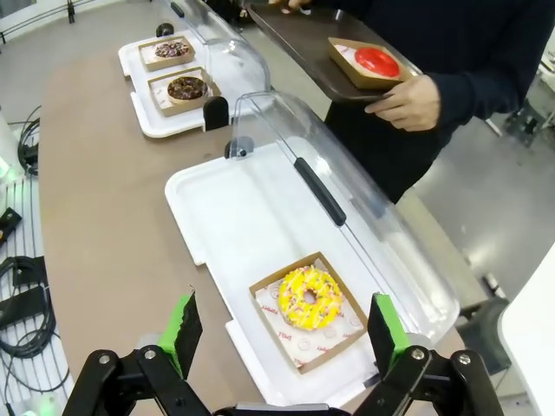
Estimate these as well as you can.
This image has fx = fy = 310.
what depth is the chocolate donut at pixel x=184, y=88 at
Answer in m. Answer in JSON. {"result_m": 0.658}
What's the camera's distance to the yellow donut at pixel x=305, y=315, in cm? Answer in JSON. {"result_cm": 42.5}
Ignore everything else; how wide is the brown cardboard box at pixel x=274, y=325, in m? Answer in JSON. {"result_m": 0.132}
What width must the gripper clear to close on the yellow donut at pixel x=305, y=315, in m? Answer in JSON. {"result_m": 0.092}
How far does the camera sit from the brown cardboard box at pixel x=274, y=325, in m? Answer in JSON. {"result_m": 0.433}
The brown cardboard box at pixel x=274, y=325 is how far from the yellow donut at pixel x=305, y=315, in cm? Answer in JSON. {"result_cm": 4.8}
